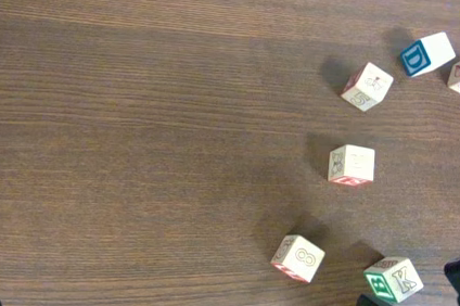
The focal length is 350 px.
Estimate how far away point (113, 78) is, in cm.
34.2
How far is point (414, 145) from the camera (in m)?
0.373
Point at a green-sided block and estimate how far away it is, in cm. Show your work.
Location: (394, 279)
Edges: (372, 290), (413, 268)
Apparent span = sqrt((413 - 372)^2 + (290 - 268)^2) = 47 px
Real span: about 4.1 cm
Distance = focal length * real span / apparent span = 350 * 4.1 / 47 = 30.5 cm
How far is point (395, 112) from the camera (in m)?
0.376
